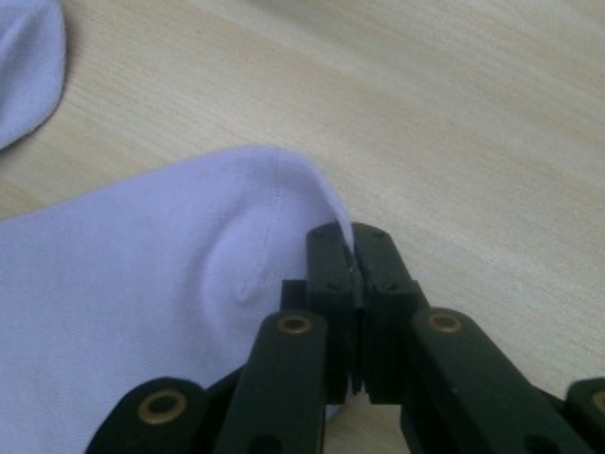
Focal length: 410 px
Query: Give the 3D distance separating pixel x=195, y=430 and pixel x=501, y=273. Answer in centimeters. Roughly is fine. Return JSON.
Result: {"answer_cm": 9}
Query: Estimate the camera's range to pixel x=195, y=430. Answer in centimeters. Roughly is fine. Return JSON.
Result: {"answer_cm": 5}
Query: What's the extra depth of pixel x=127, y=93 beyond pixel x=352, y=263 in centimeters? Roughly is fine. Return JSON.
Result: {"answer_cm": 4}
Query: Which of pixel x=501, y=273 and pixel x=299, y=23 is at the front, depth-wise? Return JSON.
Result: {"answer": "pixel x=501, y=273"}
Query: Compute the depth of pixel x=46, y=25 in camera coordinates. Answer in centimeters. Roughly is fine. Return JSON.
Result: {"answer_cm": 14}
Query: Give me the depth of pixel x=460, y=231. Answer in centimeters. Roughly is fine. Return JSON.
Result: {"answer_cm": 11}
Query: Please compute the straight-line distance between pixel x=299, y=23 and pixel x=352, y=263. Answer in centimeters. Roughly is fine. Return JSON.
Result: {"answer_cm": 9}
